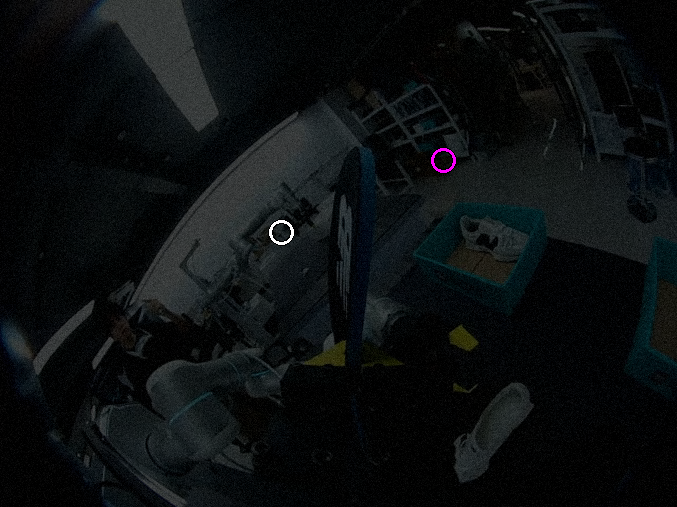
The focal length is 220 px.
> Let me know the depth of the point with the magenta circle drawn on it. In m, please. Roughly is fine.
3.1 metres
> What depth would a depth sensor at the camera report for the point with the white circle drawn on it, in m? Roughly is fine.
4.4 metres
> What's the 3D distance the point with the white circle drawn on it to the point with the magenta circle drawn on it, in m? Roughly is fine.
3.3 metres
